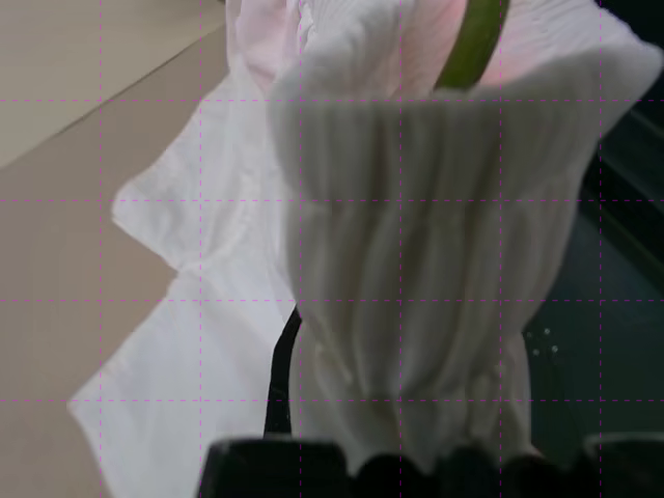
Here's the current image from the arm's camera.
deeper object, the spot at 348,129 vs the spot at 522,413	The spot at 522,413.
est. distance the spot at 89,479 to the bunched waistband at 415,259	26.4 centimetres.
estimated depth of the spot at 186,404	25.3 centimetres.
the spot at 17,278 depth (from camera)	33.4 centimetres.
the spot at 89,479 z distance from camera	24.3 centimetres.
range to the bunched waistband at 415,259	8.8 centimetres.
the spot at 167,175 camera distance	36.8 centimetres.
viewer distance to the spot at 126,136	41.5 centimetres.
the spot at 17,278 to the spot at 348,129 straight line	37.0 centimetres.
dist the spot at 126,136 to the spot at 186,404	29.0 centimetres.
